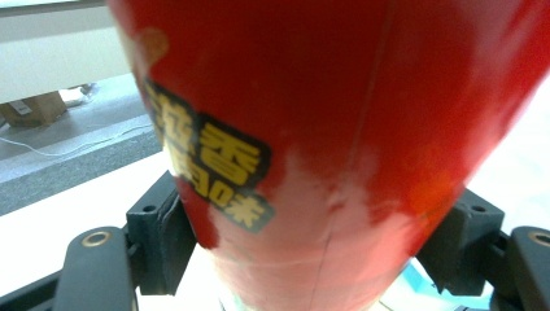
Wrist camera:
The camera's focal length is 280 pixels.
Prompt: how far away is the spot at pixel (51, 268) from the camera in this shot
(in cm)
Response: 30.5 cm

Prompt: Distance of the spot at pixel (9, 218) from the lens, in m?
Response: 0.354 m

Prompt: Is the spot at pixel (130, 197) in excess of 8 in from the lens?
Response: Yes

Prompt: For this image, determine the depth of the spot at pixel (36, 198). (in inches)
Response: 46.0 in

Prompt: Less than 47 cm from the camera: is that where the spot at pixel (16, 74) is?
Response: No

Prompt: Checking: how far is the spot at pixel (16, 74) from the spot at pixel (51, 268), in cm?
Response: 125.0 cm

